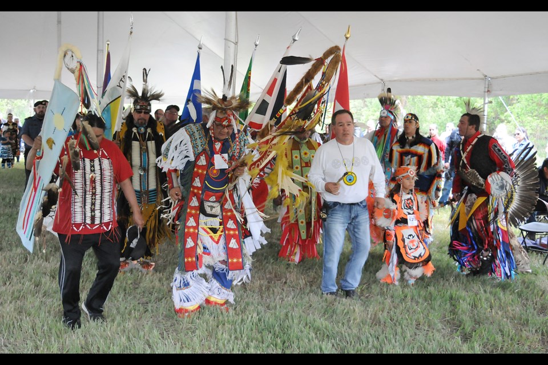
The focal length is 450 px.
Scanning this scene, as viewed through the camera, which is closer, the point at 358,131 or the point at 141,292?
the point at 141,292

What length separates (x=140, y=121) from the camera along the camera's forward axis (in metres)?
4.02

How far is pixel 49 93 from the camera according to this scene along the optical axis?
41.5 feet

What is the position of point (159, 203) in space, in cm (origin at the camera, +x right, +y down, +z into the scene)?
(-104, 19, 412)

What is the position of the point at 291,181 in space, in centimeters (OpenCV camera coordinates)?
(12, -1, 320)

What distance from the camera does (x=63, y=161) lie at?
8.99 ft

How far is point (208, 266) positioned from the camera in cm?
360

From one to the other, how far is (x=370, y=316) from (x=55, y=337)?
2.05m

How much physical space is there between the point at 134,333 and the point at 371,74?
710cm

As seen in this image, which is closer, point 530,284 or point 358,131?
point 530,284

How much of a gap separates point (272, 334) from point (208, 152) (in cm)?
131

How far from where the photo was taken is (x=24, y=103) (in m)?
32.3

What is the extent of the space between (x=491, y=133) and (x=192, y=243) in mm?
3624

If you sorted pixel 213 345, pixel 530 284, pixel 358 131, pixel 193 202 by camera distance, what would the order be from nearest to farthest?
pixel 213 345
pixel 193 202
pixel 530 284
pixel 358 131

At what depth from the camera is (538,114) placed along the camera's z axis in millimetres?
19938

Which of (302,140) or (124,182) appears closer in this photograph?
(124,182)

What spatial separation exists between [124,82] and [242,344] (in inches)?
102

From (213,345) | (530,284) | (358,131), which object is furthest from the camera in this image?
(358,131)

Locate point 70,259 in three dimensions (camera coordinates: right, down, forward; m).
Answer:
(-1.26, 0.48, 2.82)

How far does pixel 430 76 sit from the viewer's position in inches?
316

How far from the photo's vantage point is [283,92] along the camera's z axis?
387 cm

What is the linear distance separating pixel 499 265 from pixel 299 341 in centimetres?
232

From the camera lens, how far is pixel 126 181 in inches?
119
